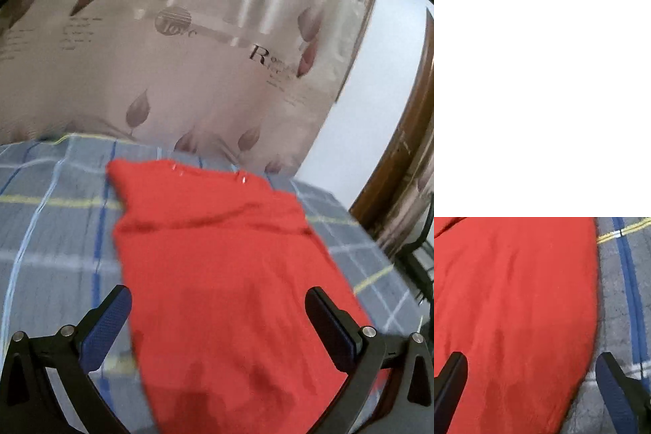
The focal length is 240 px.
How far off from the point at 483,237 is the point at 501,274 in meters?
0.098

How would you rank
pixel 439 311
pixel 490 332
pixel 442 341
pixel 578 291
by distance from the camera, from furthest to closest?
pixel 439 311, pixel 442 341, pixel 490 332, pixel 578 291

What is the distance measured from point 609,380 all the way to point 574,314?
64 mm

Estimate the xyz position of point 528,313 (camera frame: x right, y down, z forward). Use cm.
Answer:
(-1.0, -0.9, 17.2)

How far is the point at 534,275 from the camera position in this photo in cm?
19.0

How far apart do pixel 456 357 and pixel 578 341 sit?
71 millimetres

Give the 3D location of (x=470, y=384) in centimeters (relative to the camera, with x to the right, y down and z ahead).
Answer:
(-5.3, 4.5, 16.5)

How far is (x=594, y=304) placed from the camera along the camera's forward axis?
147 mm

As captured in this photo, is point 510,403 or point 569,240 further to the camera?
point 569,240

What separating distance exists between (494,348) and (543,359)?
44 millimetres

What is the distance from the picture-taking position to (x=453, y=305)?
9.04 inches

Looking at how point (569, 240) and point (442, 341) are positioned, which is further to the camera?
point (442, 341)

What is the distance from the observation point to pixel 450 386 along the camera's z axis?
0.293 feet

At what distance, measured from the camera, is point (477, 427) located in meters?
0.142

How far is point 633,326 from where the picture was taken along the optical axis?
130 mm

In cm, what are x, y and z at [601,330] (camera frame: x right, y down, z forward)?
(3.6, 0.3, 14.0)

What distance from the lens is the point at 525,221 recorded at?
0.242 meters

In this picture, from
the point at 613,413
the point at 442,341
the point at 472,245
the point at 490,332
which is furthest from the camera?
the point at 472,245

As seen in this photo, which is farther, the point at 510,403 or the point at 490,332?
the point at 490,332

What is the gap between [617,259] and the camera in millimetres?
157

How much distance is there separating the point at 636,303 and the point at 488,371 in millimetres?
109

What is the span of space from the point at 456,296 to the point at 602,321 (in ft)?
0.527

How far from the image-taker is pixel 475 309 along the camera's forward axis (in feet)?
0.679
